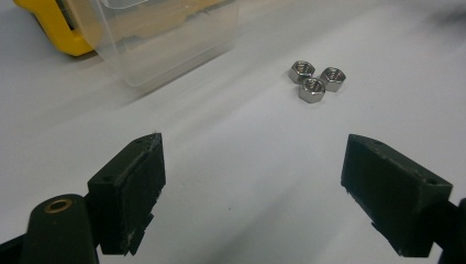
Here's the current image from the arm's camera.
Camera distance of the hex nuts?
About 22.5 centimeters.
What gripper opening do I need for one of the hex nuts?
About 2.3 centimeters across.
